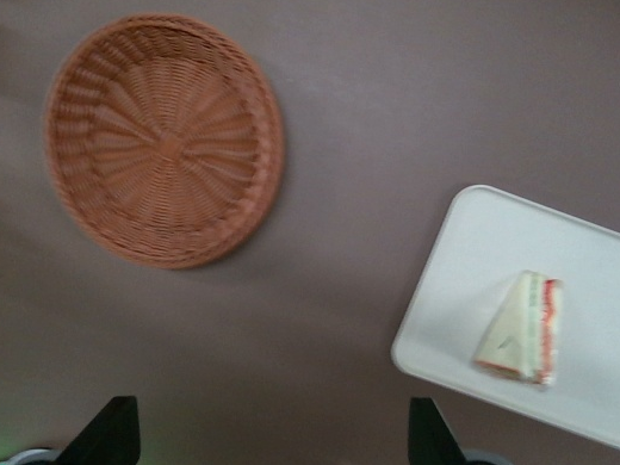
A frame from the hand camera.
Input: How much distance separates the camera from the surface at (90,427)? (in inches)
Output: About 4.9in from the camera.
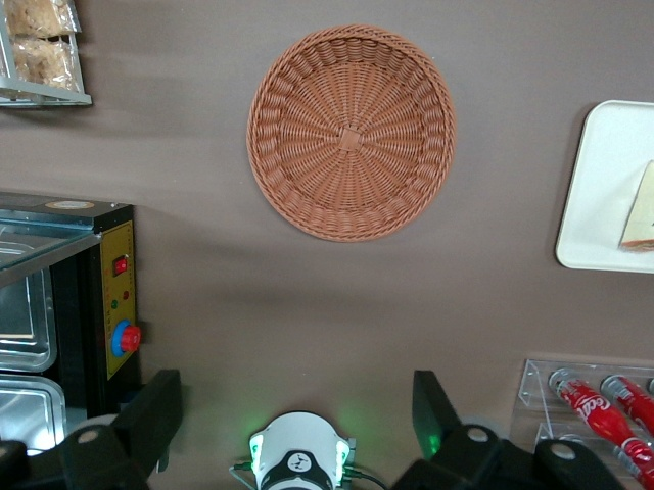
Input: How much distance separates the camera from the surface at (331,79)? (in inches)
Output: About 22.5in from the camera.
